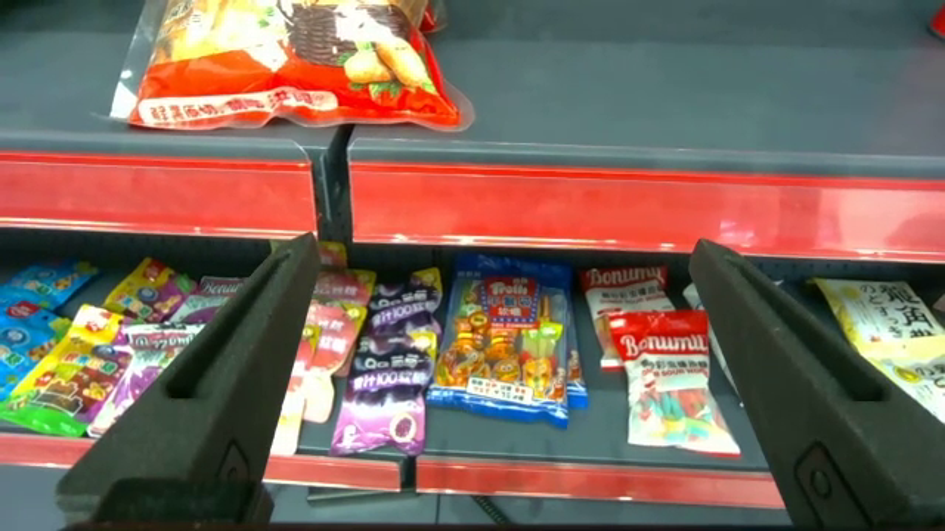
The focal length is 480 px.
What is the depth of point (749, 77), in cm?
29.6
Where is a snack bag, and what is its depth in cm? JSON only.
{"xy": [296, 59], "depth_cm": 24.3}
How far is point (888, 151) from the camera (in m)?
0.242
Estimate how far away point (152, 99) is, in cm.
25.5
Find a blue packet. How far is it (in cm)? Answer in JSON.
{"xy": [508, 339], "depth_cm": 49.3}
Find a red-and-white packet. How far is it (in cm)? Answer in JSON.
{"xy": [666, 375], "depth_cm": 46.9}
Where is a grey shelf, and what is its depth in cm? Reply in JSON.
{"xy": [620, 89], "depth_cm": 28.5}
